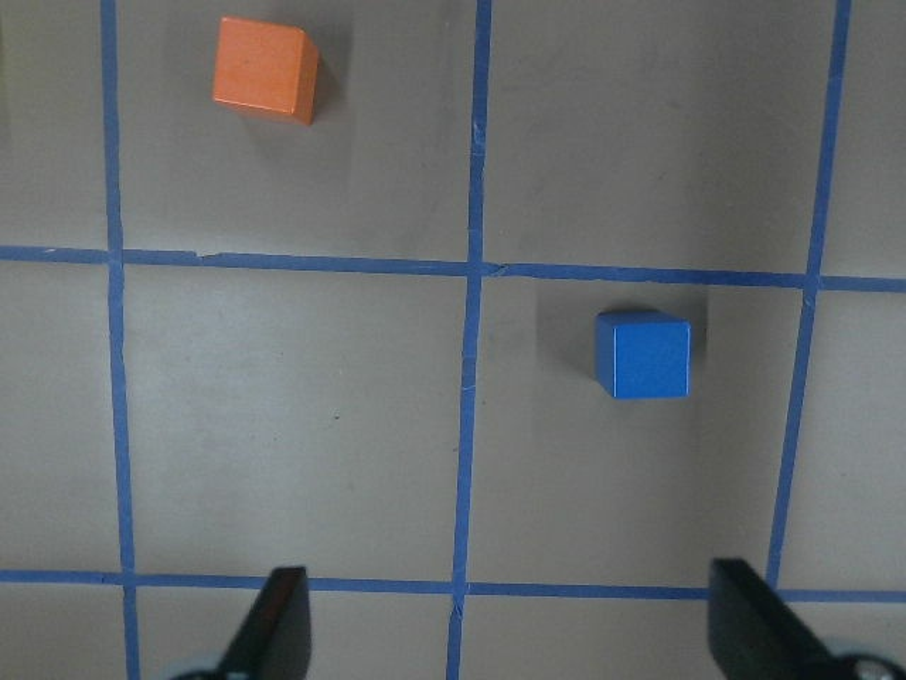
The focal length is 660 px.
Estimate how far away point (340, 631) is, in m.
0.494
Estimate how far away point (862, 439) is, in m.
0.477
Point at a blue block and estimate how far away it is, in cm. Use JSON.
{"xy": [640, 346], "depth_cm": 41.2}
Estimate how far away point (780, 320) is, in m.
0.461
